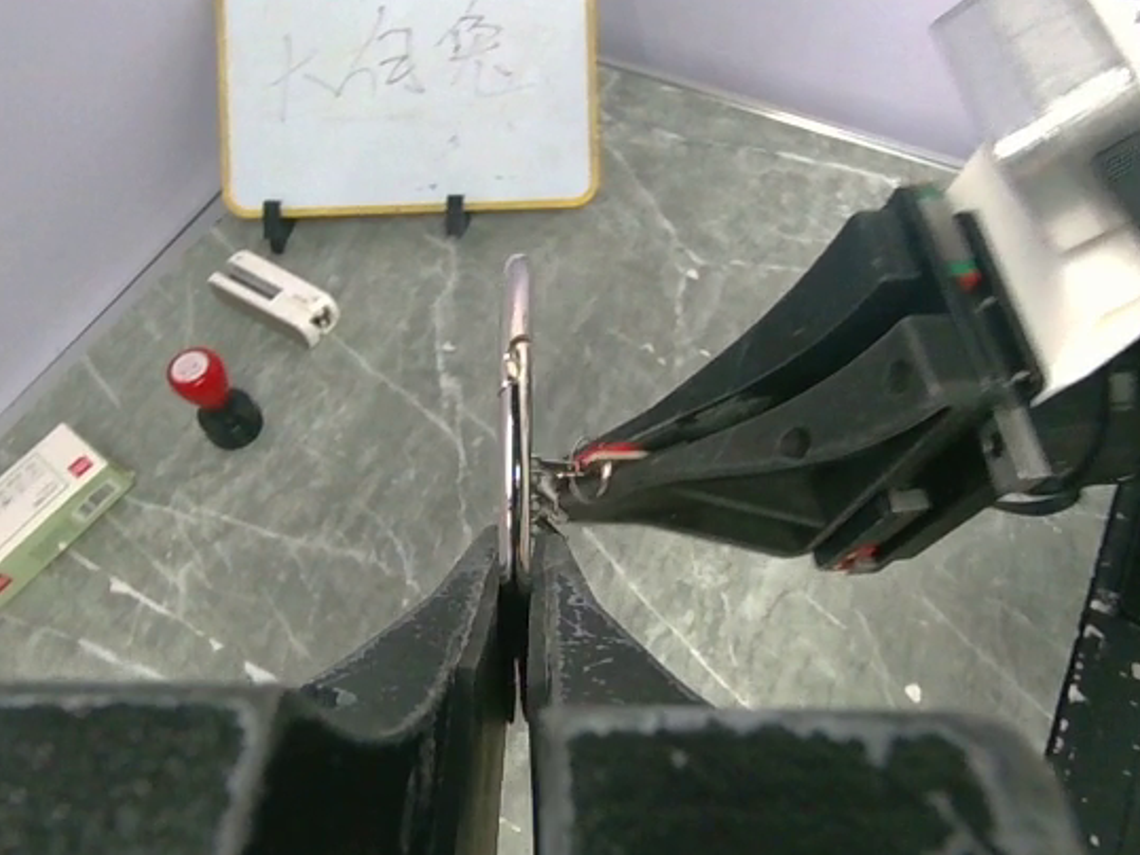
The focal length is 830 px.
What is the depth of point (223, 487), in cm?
56.8
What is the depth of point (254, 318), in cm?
63.9
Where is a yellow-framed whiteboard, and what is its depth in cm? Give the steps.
Position in the image: (400, 77)
Edge pixels: (218, 83), (594, 70)
Apparent size = √((594 - 218)² + (83 - 70)²) = 376 px
Physical size ≈ 29.8 cm
Depth = focal length × physical size / apparent size = 830 × 29.8 / 376 = 65.8 cm
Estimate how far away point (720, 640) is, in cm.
49.4
